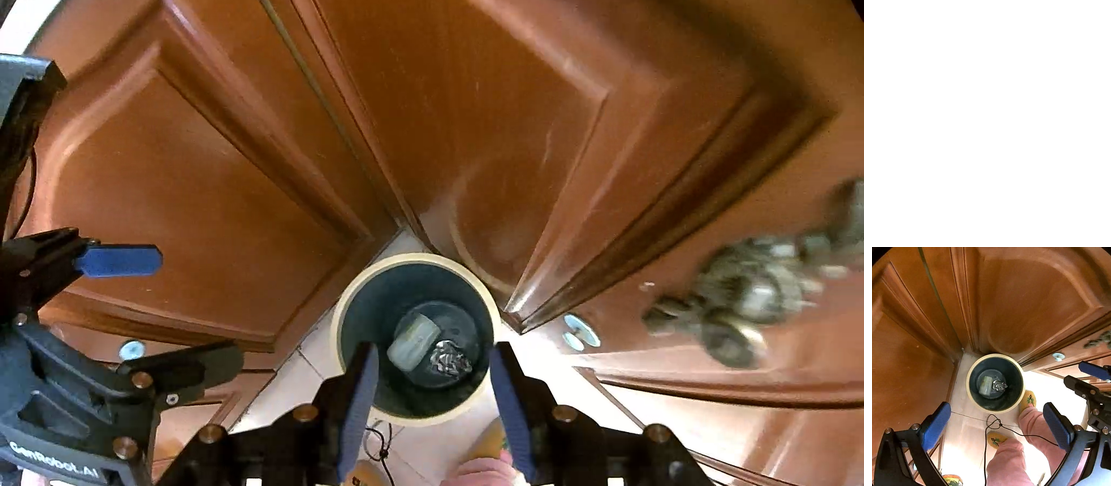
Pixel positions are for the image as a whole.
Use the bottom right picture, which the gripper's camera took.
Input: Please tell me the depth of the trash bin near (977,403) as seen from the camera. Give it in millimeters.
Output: 436
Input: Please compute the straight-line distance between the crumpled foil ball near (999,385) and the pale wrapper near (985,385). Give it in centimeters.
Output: 8
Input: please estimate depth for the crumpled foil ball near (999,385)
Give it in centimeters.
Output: 62
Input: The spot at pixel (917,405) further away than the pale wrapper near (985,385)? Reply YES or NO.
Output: NO
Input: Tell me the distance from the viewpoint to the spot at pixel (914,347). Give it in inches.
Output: 7
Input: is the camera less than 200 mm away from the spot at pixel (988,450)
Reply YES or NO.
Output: NO
